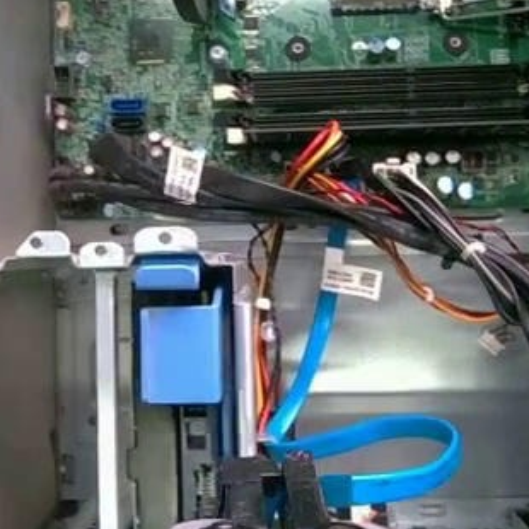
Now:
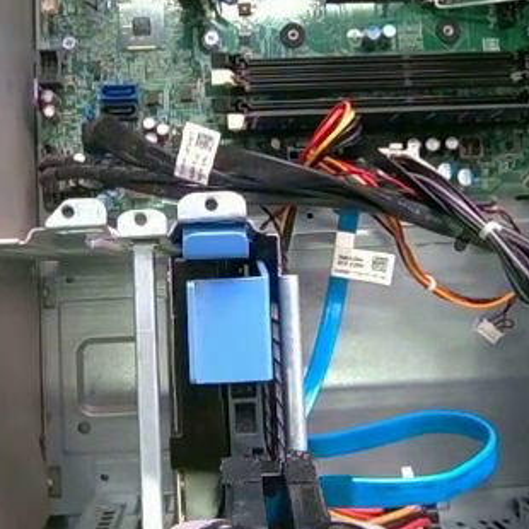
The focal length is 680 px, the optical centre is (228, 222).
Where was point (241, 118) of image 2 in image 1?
[240, 133]
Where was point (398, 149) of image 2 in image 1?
[395, 164]
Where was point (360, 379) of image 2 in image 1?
[361, 385]
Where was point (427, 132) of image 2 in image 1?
[429, 145]
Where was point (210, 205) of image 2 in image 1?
[164, 239]
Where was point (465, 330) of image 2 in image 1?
[467, 340]
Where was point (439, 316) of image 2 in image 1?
[442, 325]
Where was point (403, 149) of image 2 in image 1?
[400, 164]
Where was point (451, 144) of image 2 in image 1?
[451, 158]
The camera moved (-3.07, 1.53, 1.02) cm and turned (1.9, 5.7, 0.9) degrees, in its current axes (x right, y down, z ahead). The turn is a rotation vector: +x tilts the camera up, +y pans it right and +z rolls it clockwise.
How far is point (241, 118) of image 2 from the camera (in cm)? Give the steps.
Same point in image 1: (240, 133)
Lens distortion: small
Corrected for the turn = (240, 133) rotated by (-1.9, -5.7, -0.9) degrees = (171, 156)
Disparity in x = 171 - 241 = -70 px
Pixels from centre = 171 - 228 = -57 px
Depth = (focal length * move right - pixels from centre * move ahead) / disparity = (680 * (-3.07) - (-57) * 1.02) / (-70) = (-2087.6 - (-58.14)) / (-70) = -2029.46 / (-70) = 29.0 cm
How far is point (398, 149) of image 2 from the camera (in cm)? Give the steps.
Same point in image 1: (395, 164)
Lens distortion: small
Corrected for the turn = (395, 164) rotated by (-1.9, -5.7, -0.9) degrees = (324, 186)
Disparity in x = 324 - 398 = -74 px
Pixels from centre = 324 - 228 = 96 px
Depth = (focal length * move right - pixels from centre * move ahead) / disparity = (680 * (-3.07) - 96 * 1.02) / (-74) = (-2087.6 - 97.92) / (-74) = -2185.52 / (-74) = 29.5 cm
